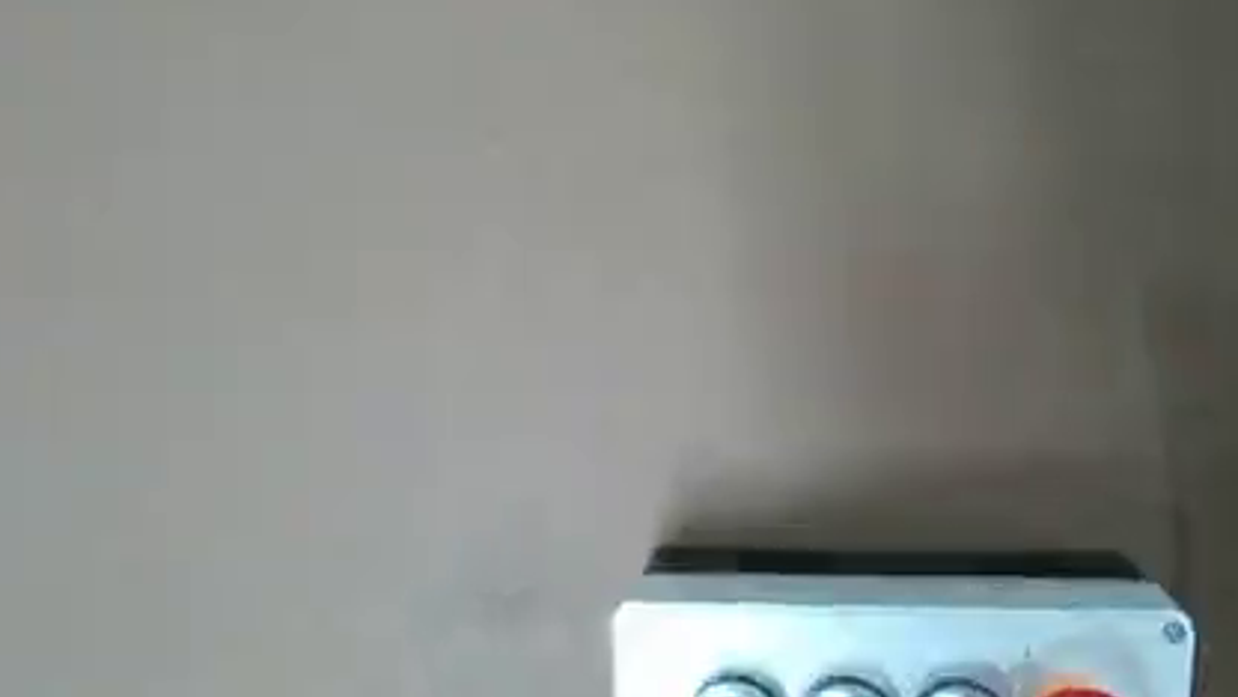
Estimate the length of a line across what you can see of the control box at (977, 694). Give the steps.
Real size ~ 17.0 cm
Edge pixels: (613, 691), (1191, 696)
Apparent size = sqrt((1191 - 613)**2 + (696 - 691)**2) = 578 px
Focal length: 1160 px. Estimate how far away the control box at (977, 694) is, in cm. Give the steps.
Distance = focal length * real size / apparent size = 1160 * 17.0 / 578 = 34.1 cm
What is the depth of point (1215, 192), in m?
0.374
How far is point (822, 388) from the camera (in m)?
0.390
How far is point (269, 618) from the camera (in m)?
0.411
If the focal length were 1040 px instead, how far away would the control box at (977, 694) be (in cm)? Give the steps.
Distance = focal length * real size / apparent size = 1040 * 17.0 / 578 = 30.6 cm
